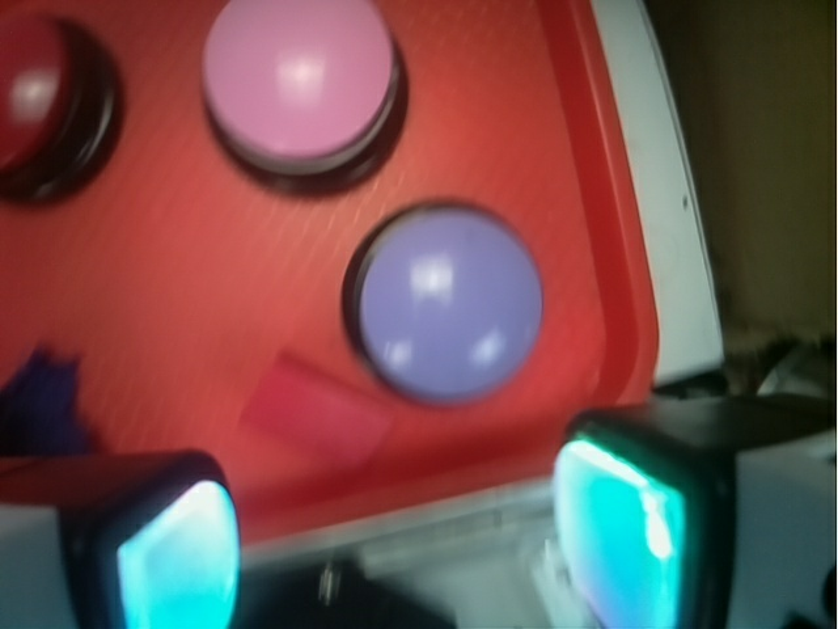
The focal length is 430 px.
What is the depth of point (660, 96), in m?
0.20
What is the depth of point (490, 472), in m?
0.19
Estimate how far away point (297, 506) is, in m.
0.19
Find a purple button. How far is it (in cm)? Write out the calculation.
Position in the image: (447, 305)
Endpoints: (402, 394), (491, 216)
Apparent size = √((491 - 402)² + (394 - 216)²) = 199 px
True size ≈ 7.7 cm
Depth = focal length × true size / apparent size = 430 × 7.7 / 199 = 16.6 cm
